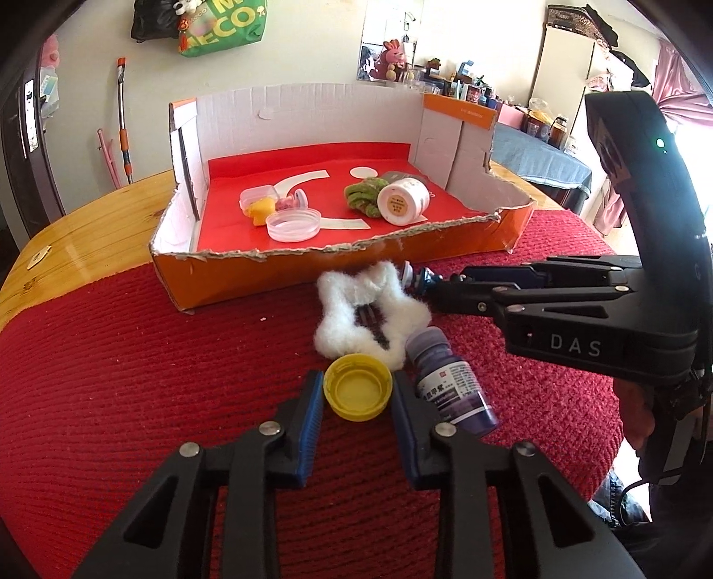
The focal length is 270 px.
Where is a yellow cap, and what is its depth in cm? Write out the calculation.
Pixel: (358, 393)
Edge pixels: (358, 353), (358, 422)
Size in the image = 422 − 353 = 69 px
Real size ≈ 3.1 cm
Depth = focal length × real size ÷ size in the image = 270 × 3.1 ÷ 69 = 12.1 cm
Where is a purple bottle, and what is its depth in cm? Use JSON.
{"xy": [450, 381], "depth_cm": 10.7}
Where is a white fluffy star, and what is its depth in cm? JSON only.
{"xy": [370, 307], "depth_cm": 15.1}
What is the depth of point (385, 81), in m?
0.991
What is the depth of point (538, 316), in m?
0.080
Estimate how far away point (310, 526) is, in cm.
8.4
